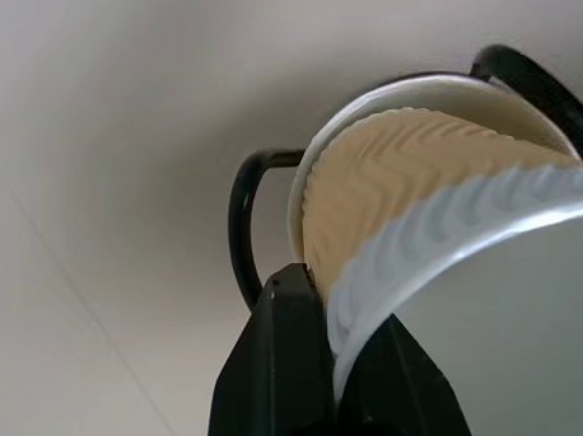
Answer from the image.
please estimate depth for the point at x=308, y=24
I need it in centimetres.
roughly 23.4 cm
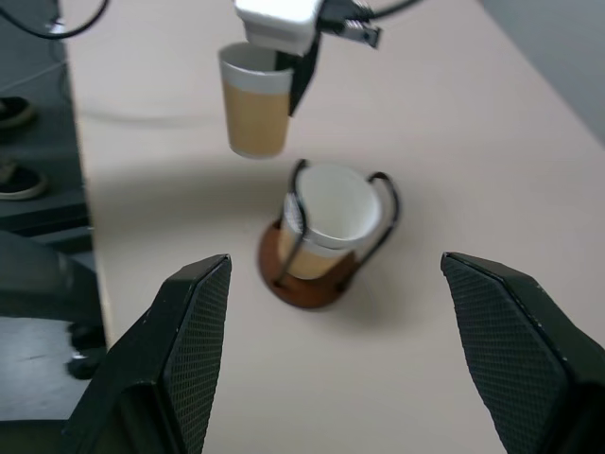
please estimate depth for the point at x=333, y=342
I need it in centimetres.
roughly 35.0 cm
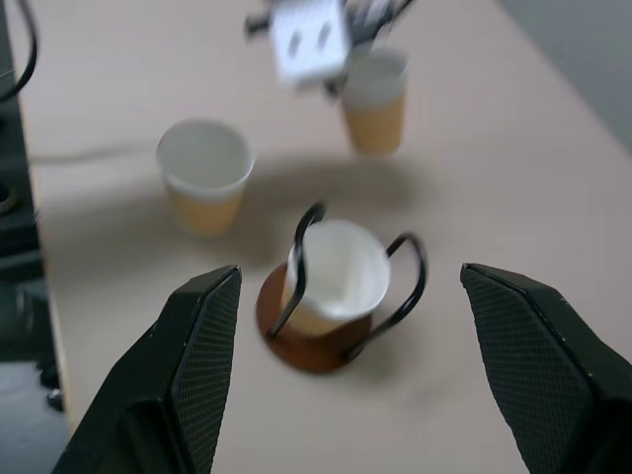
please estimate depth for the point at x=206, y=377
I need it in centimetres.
roughly 7.4 cm
